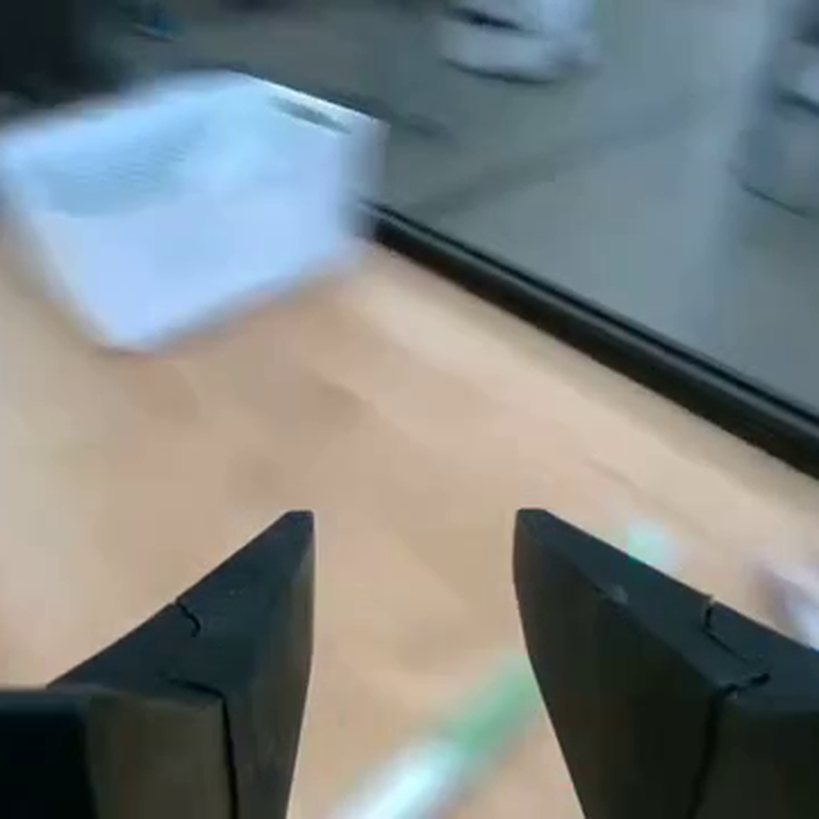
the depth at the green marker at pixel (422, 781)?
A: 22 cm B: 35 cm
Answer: A
